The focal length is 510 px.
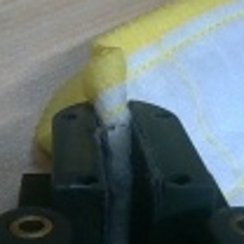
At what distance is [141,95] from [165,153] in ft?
0.082

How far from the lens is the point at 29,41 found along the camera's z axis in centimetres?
12.3

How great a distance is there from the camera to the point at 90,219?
76 millimetres

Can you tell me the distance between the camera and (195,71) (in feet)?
0.375

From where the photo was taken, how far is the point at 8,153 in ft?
0.356

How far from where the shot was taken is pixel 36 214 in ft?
0.234

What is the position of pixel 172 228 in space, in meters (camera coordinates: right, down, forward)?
(0.007, 0.016, 0.076)

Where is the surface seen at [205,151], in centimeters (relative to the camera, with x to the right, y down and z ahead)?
(1.6, 0.6, 10.4)

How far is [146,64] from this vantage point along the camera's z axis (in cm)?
11.0

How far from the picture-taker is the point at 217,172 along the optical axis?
0.103 metres

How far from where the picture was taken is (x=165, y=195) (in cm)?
7.4

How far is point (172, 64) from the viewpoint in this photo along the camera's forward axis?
11.3 centimetres

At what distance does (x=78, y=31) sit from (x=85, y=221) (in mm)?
66

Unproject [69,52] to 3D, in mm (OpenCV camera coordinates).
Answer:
(-13, -17, 125)

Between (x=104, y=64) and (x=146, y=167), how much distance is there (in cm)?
2.5
